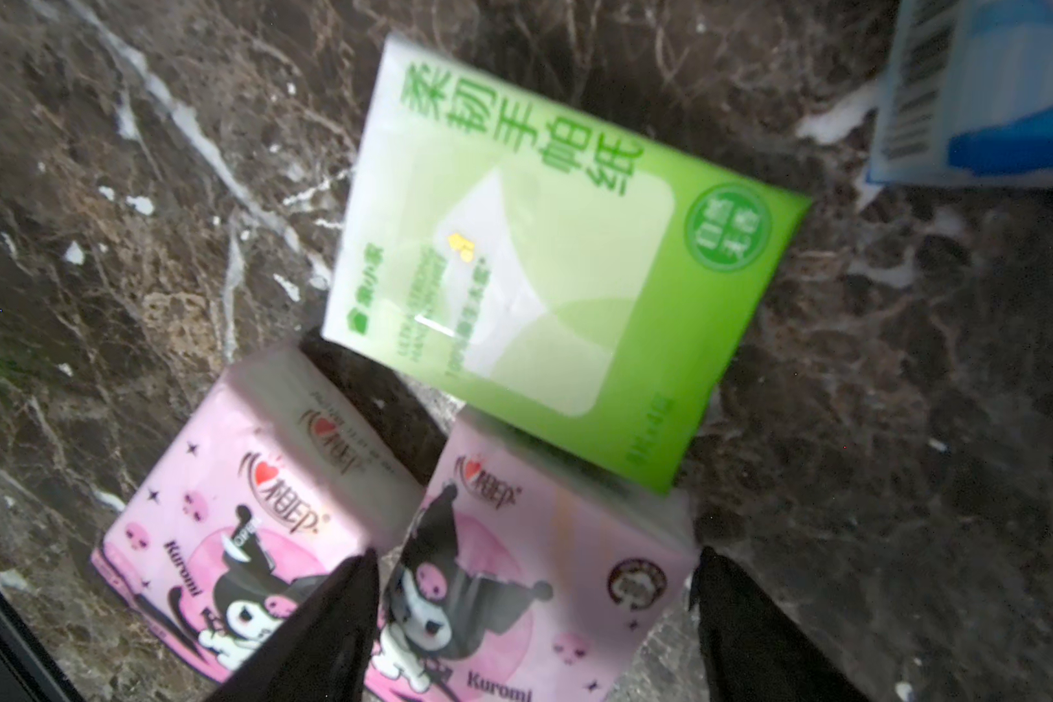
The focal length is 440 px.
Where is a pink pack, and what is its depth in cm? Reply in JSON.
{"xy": [522, 515], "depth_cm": 8.3}
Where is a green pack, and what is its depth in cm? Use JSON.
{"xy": [554, 263], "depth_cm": 7.2}
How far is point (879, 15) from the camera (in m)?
0.080
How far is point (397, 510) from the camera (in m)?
0.104
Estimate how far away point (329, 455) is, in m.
0.100
